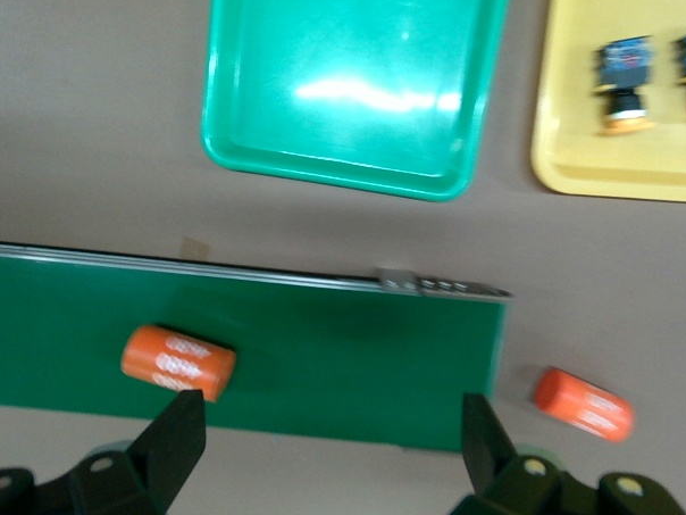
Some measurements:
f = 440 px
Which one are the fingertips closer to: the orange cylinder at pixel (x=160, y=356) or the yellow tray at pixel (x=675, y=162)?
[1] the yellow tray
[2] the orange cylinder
2
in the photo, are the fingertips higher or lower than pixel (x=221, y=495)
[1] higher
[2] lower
1
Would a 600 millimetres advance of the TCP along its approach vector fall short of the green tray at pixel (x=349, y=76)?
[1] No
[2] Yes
1
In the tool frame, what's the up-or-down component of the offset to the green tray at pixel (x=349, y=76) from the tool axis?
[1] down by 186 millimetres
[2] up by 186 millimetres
2
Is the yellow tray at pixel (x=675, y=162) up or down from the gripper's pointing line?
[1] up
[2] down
1
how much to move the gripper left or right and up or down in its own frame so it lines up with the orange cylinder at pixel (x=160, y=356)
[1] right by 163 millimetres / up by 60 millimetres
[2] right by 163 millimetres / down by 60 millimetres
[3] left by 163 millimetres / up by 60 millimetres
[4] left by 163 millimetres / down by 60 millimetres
4
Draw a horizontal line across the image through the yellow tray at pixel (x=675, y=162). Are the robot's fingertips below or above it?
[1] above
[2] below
2
